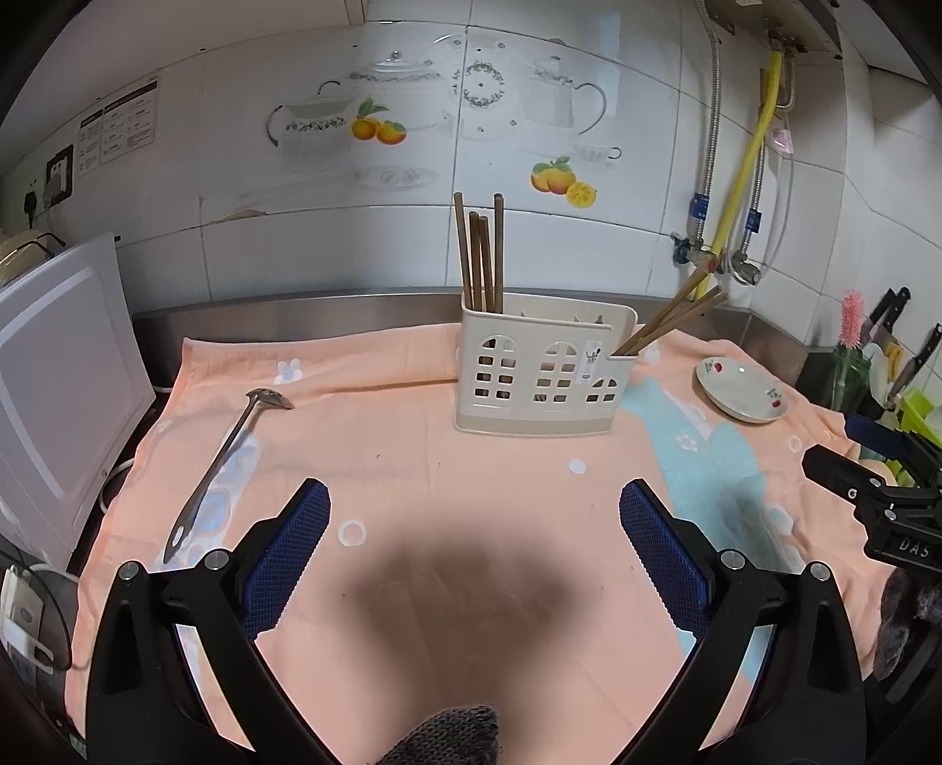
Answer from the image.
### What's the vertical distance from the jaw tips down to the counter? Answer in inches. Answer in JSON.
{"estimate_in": 6.5}

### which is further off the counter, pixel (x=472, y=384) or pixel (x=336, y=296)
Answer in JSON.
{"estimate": "pixel (x=336, y=296)"}

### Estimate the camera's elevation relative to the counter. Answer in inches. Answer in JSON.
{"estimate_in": 10.4}

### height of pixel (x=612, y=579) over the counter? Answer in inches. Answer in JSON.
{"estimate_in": 0.0}

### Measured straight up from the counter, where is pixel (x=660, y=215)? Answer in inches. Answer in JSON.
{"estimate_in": 10.0}

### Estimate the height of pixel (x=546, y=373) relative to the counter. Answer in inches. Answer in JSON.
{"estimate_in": 3.2}

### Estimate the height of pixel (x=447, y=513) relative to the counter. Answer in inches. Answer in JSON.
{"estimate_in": 0.0}

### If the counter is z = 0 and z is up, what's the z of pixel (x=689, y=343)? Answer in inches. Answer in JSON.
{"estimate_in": 2.1}

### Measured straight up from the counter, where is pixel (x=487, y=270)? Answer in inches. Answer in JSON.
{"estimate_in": 7.2}

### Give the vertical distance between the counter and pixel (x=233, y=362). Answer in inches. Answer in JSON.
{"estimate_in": 1.4}

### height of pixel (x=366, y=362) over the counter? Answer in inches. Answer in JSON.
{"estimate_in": 1.3}

